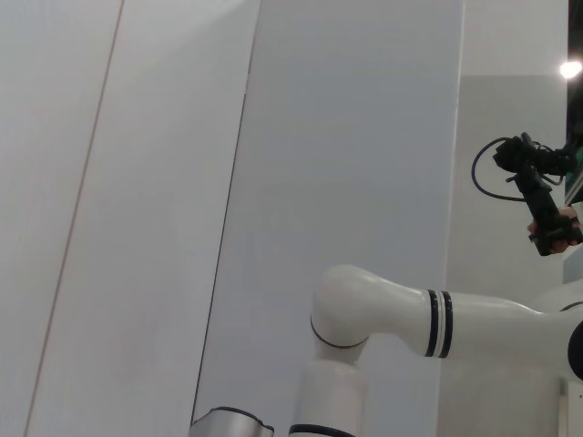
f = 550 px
Question: What's the depth of the spot at pixel [320, 125] in this frame?
Answer: about 100.1 centimetres

Question: Estimate depth: the spot at pixel [168, 113].
Answer: about 78.9 centimetres

Question: What is the distance between the spot at pixel [320, 125] and the spot at pixel [160, 243], measured point to point?
Answer: about 38.1 centimetres

Question: Depth estimate for the spot at pixel [530, 81], please.
Answer: about 199.8 centimetres

Question: I'd like the distance from the camera to the spot at pixel [160, 243].
Answer: about 78.5 centimetres

